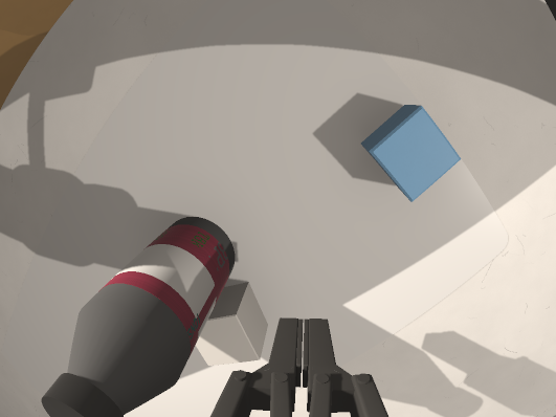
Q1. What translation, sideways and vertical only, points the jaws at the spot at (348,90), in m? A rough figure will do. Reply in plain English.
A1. Adjust 0.02 m right and 0.11 m up.

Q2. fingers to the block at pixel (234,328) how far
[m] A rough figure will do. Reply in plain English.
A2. 0.06 m.

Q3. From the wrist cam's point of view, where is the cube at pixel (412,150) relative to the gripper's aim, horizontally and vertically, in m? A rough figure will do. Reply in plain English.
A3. Adjust 0.05 m right and 0.08 m up.

